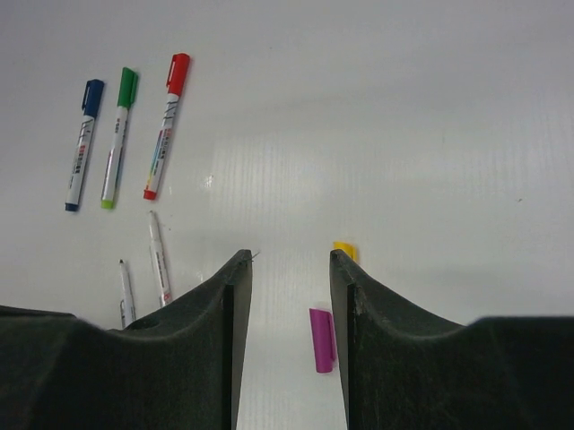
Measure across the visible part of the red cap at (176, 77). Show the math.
Actual size: about 4.0 cm
Edges: (172, 94), (183, 53)
Size in pixels = sqrt((183 - 172)^2 + (94 - 53)^2) = 42 px
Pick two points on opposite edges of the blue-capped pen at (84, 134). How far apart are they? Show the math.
Actual size: about 13.9 cm
Edges: (68, 211), (96, 79)
Size in pixels = sqrt((96 - 68)^2 + (211 - 79)^2) = 135 px
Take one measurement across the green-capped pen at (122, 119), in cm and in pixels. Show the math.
Actual size: about 13.9 cm
Edges: (108, 208), (130, 70)
Size in pixels = sqrt((130 - 108)^2 + (208 - 70)^2) = 140 px
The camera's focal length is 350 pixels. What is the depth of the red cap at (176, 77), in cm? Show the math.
Distance = focal length * actual size / size in pixels = 350 * 4.0 / 42 = 33.3 cm
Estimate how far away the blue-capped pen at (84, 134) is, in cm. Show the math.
Distance = focal length * actual size / size in pixels = 350 * 13.9 / 135 = 36.0 cm
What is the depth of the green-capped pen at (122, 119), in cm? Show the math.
Distance = focal length * actual size / size in pixels = 350 * 13.9 / 140 = 34.8 cm
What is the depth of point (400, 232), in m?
0.235
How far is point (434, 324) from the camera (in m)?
0.072
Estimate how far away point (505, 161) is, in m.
0.220
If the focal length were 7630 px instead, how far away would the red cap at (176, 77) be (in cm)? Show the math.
Distance = focal length * actual size / size in pixels = 7630 * 4.0 / 42 = 726.7 cm
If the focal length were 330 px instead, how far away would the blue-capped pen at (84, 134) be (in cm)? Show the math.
Distance = focal length * actual size / size in pixels = 330 * 13.9 / 135 = 34.0 cm
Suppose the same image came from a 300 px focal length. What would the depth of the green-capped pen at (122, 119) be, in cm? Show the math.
Distance = focal length * actual size / size in pixels = 300 * 13.9 / 140 = 29.8 cm
